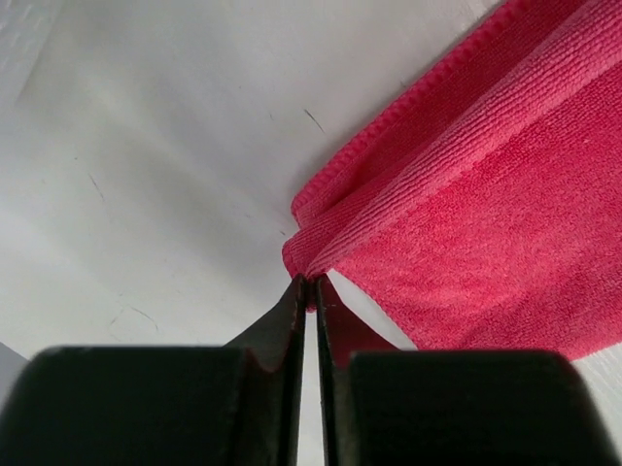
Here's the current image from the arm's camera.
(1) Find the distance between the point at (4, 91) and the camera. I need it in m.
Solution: Approximately 0.151 m.
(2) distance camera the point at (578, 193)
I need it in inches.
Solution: About 5.3 in from the camera.
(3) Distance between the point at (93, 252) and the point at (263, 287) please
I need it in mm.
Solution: It's about 98 mm.
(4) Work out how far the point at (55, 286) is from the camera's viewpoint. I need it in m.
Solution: It's about 0.231 m away.
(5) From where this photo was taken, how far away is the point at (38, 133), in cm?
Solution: Approximately 16.7 cm.
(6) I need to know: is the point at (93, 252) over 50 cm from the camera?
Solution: no
